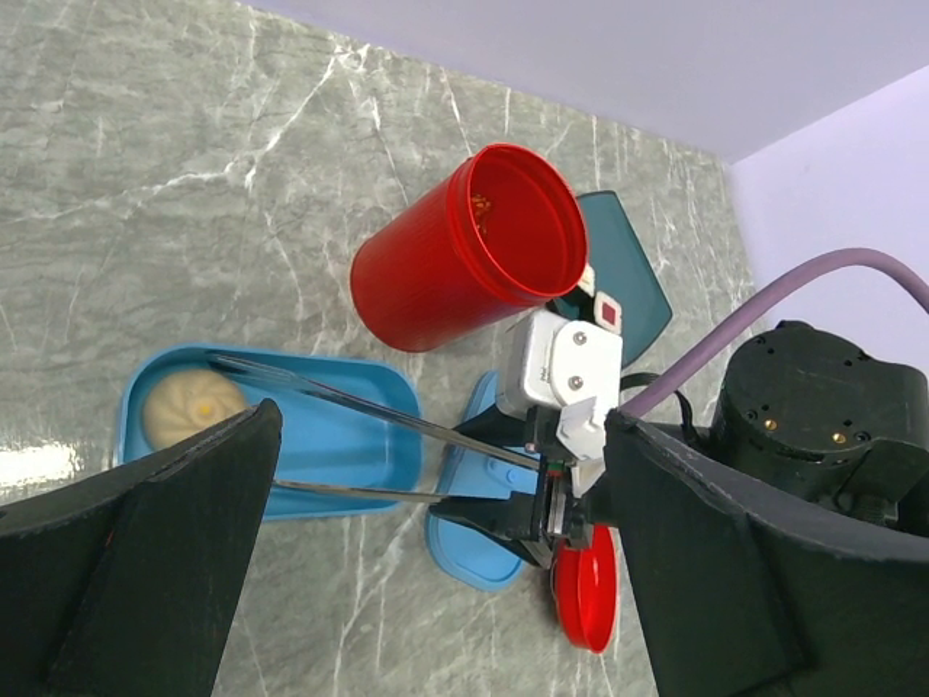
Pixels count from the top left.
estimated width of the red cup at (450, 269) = 9.5 centimetres
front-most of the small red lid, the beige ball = the beige ball
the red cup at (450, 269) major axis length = 18.2 centimetres
